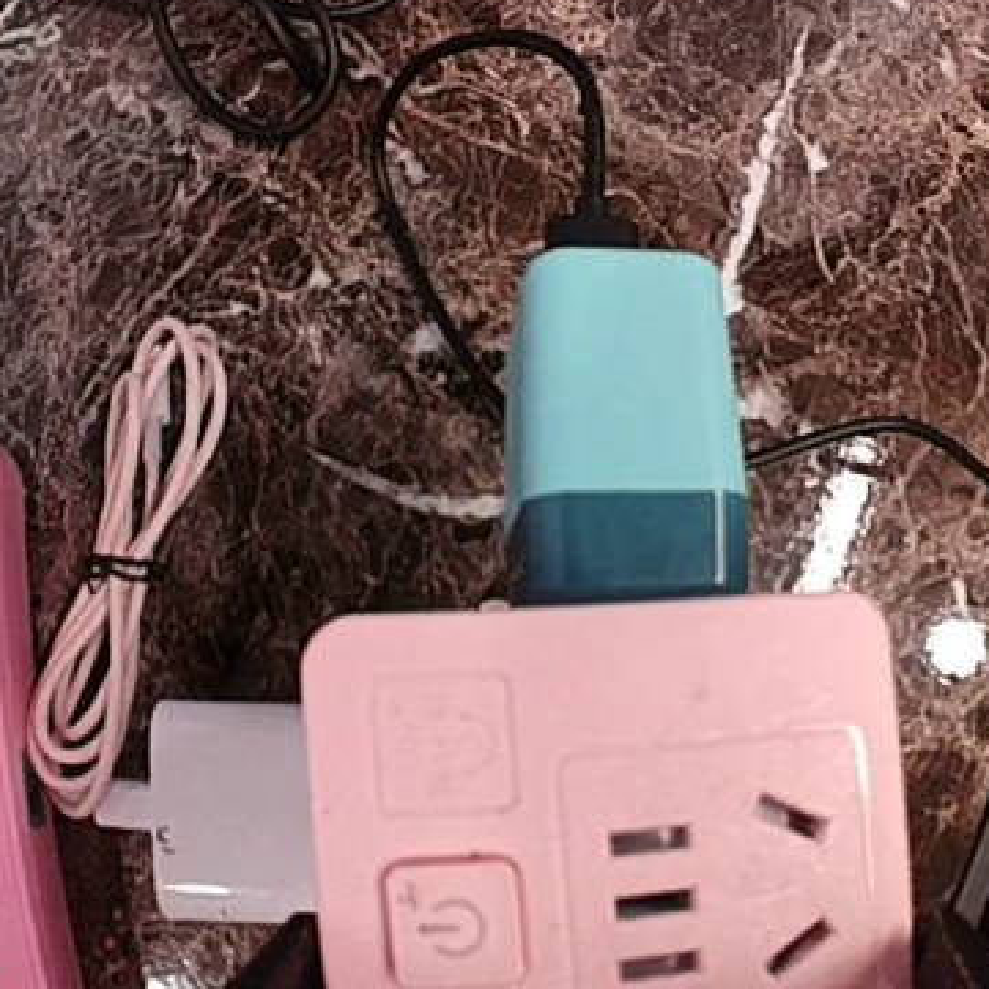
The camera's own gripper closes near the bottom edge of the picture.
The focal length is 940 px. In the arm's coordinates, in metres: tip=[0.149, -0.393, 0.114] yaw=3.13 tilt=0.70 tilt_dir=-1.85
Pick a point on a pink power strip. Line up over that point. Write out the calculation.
Pink power strip: at (615, 847)
Going straight down, the gripper lands at: (633, 965)
Gap right in the image ≈ -0.005 m
Gap up in the image ≈ 0.016 m
Image right, in the arm's axes = (cos(yaw), sin(yaw)) = (cos(3.13), sin(3.13)) = (-1.000, 0.012)
Image up, in the arm's axes = (-sin(yaw), cos(yaw)) = (-0.012, -1.000)
Move = gap right * image right + gap up * image up = -0.005 * (-1.000, 0.012) + 0.016 * (-0.012, -1.000) = (0.005, -0.016) m
Target = tip + move = (0.149, -0.393) + (0.005, -0.016) = (0.154, -0.409) m
Distance to move = sqrt(0.005^2 + (-0.016)^2) = 0.017 m
Already lined up (within 0.02 m)? 0.017 < 0.02, so yes
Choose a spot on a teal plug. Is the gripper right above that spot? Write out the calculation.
Teal plug: at (626, 450)
Going straight down, the gripper lands at: (633, 965)
Gap right in the image ≈ -0.001 m
Gap up in the image ≈ 0.057 m
Image right, in the arm's axes = (cos(yaw), sin(yaw)) = (cos(3.13), sin(3.13)) = (-1.000, 0.012)
Image up, in the arm's axes = (-sin(yaw), cos(yaw)) = (-0.012, -1.000)
Move = gap right * image right + gap up * image up = -0.001 * (-1.000, 0.012) + 0.057 * (-0.012, -1.000) = (0.000, -0.057) m
Target = tip + move = (0.149, -0.393) + (0.000, -0.057) = (0.149, -0.450) m
Distance to move = sqrt(0.000^2 + (-0.057)^2) = 0.057 m
Lined up (within 0.02 m)? 0.057 >= 0.02, so no
